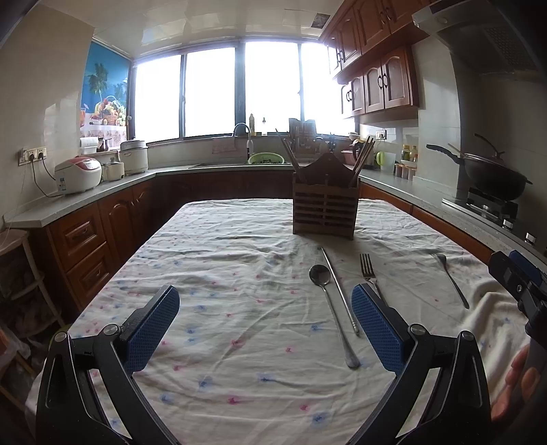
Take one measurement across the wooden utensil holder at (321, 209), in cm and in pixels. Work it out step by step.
Physical size ≈ 14.3 cm
Opposite edges: (292, 204), (357, 209)
Size in the image = √((357 - 292)² + (209 - 204)²) = 65 px
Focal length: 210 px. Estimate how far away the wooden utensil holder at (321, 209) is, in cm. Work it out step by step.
Distance = focal length · physical size / size in the image = 210 · 14.3 / 65 = 46.2 cm
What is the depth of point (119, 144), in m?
1.840
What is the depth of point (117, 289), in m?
0.272
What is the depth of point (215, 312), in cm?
24.9
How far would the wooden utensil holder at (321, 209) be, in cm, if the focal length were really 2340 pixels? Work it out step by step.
Distance = focal length · physical size / size in the image = 2340 · 14.3 / 65 = 514.8 cm
